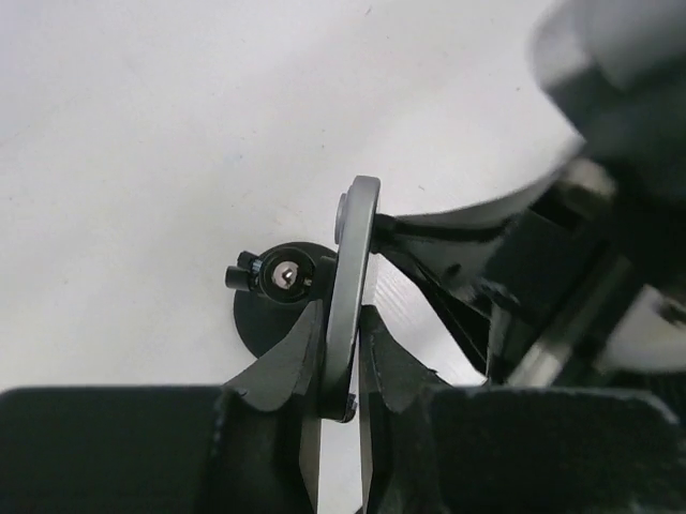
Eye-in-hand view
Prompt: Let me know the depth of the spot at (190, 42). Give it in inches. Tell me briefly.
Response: From the viewpoint of this photo, the spot at (190, 42) is 15.4 in away.

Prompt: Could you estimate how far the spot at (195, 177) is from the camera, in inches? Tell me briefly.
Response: The spot at (195, 177) is at a depth of 14.6 in.

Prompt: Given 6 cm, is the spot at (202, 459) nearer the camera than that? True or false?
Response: True.

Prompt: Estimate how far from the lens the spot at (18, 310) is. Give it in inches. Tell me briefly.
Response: The spot at (18, 310) sits 13.6 in from the camera.

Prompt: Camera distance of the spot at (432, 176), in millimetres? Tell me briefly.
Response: The spot at (432, 176) sits 382 mm from the camera.

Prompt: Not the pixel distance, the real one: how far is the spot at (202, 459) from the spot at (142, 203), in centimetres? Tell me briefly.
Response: Taking depth into account, the spot at (202, 459) and the spot at (142, 203) are 37.8 cm apart.

